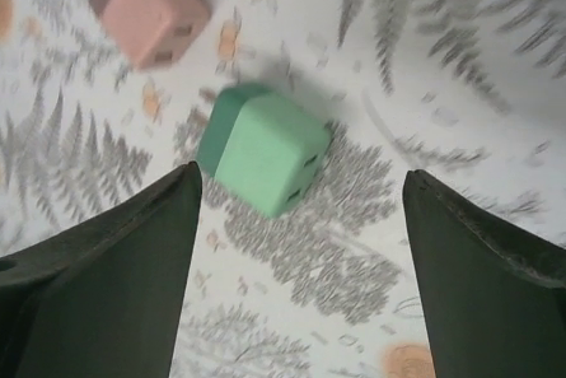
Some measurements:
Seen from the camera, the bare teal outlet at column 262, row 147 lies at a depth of 20 centimeters.
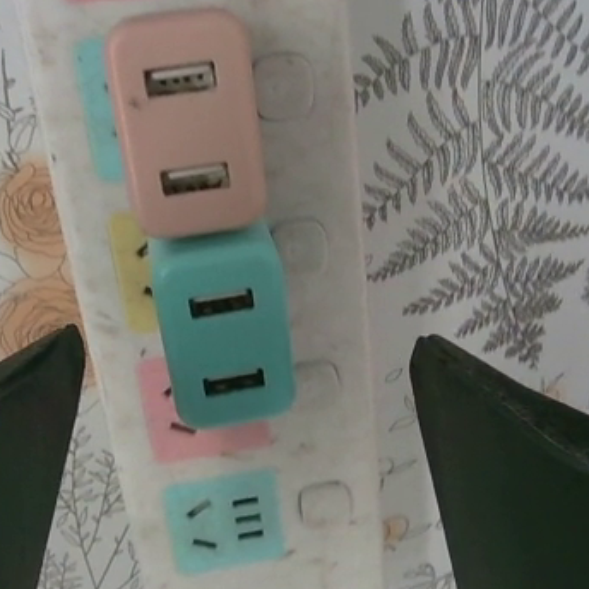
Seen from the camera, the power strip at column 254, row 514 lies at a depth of 21 centimeters.
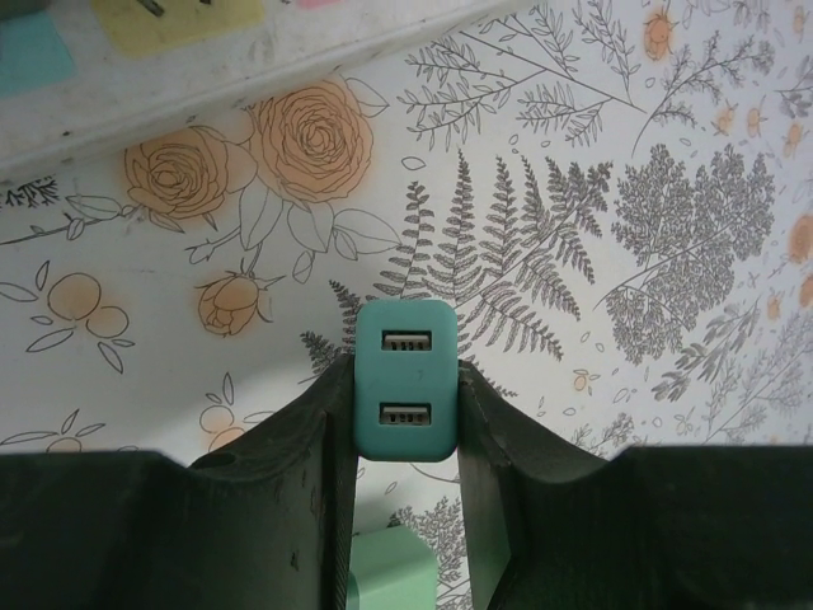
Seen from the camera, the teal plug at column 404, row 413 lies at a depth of 13 centimeters.
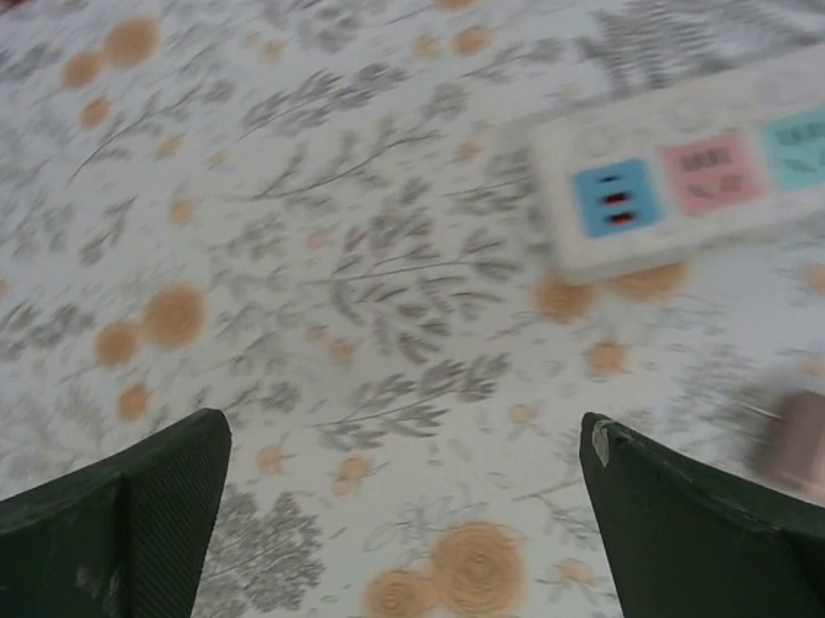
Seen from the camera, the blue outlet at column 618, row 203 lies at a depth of 26 centimeters.
